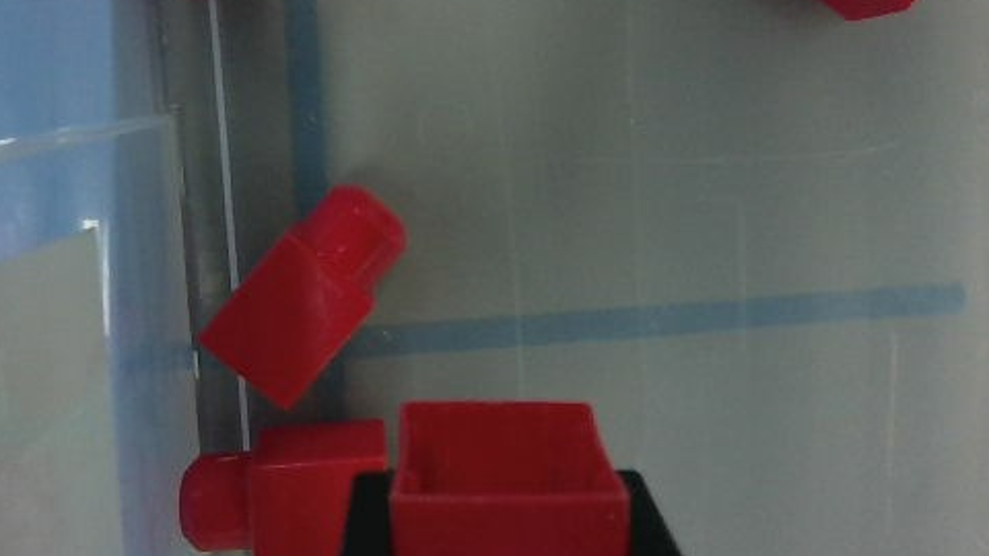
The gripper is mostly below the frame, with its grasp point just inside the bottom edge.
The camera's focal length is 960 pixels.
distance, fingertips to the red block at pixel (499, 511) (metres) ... 0.031
